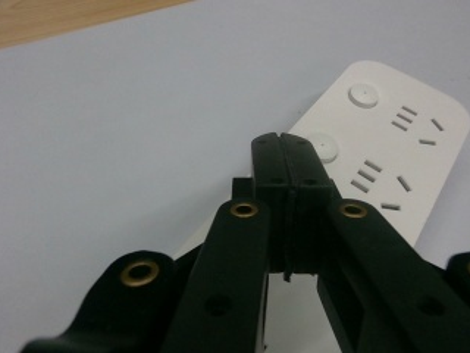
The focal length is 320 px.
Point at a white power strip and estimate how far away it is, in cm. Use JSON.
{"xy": [384, 127], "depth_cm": 14.8}
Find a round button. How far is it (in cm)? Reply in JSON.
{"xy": [362, 91], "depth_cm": 15.7}
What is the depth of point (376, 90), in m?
0.161
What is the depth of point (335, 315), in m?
0.073
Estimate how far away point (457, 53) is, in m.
0.241
